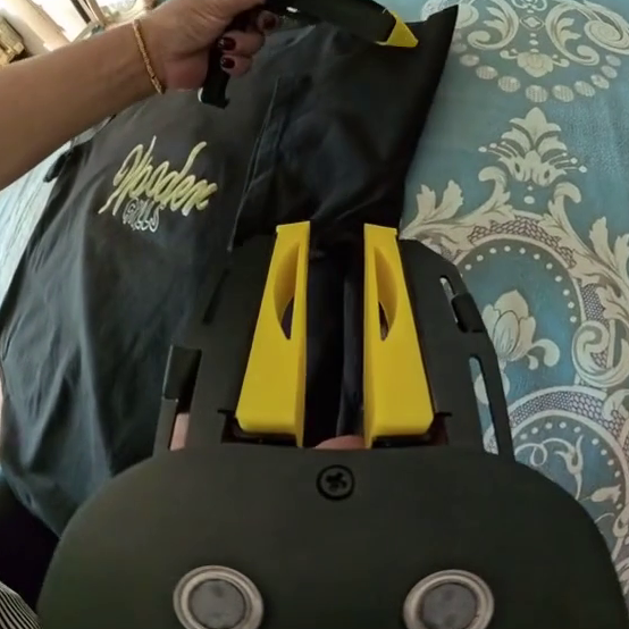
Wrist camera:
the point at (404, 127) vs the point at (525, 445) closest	the point at (525, 445)
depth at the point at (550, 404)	0.16 metres
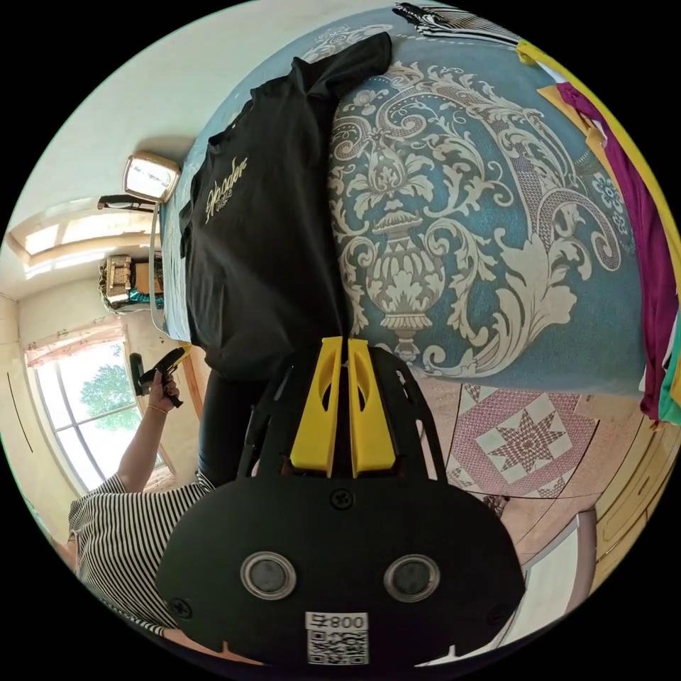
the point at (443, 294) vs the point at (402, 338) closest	the point at (443, 294)
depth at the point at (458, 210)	0.14 metres
